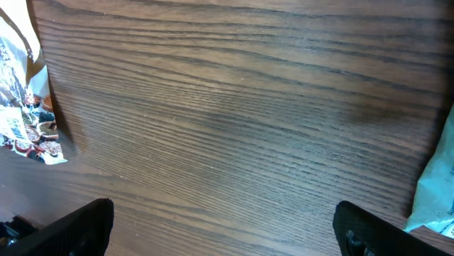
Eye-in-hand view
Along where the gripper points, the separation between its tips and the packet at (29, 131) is 0.12 meters.
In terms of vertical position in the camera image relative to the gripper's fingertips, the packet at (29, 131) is further up.
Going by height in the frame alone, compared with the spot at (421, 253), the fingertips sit higher.
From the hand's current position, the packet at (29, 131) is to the left.
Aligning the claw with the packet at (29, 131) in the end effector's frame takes 0.19 meters to the left and 0.02 meters down.
